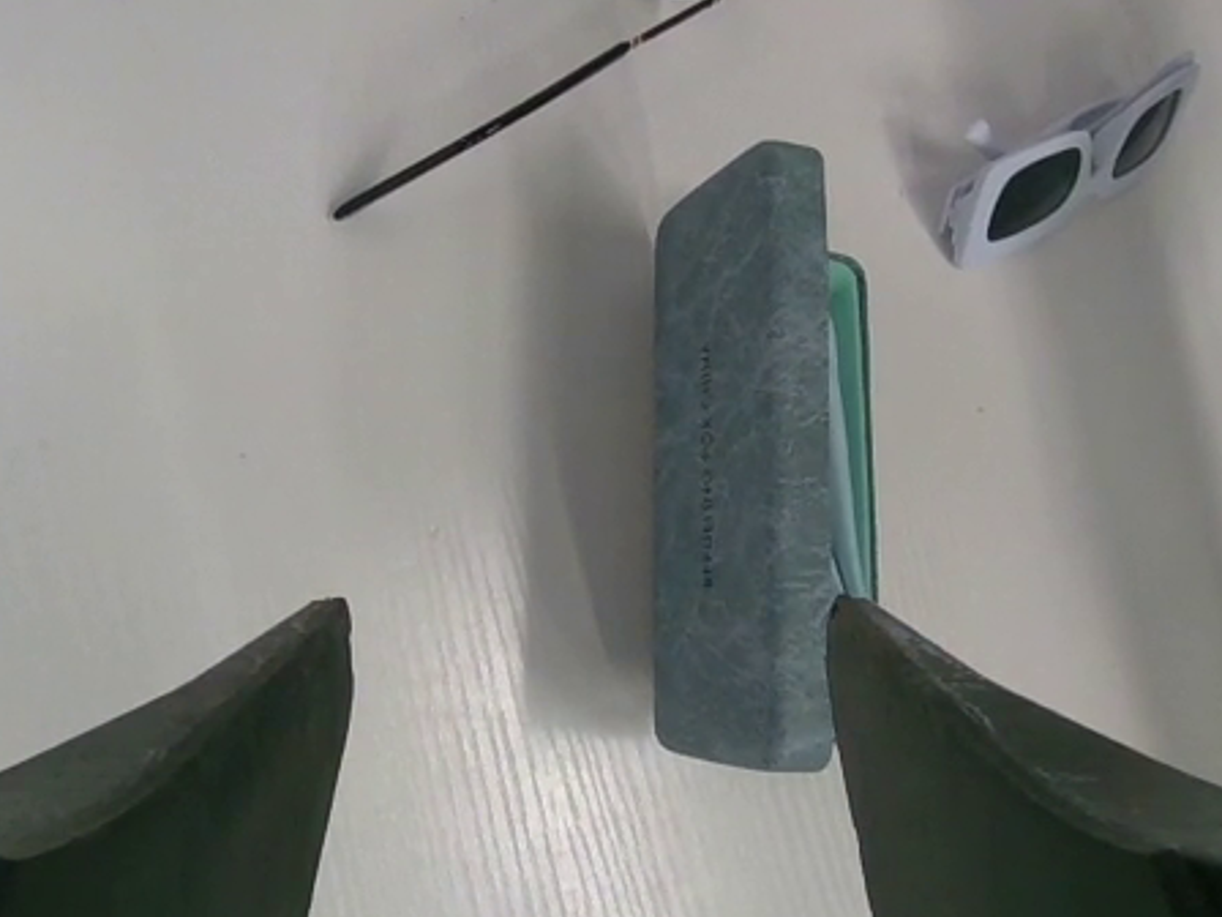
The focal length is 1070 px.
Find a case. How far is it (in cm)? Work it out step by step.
Location: (748, 457)
Edges: (765, 143), (765, 768)
Size in pixels = 768 - 143 = 625 px
Physical size ≈ 15.6 cm
Distance = focal length × physical size / size in pixels = 1070 × 15.6 / 625 = 26.7 cm
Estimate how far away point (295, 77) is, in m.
0.303
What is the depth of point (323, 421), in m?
0.293
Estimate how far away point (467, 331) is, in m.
0.316
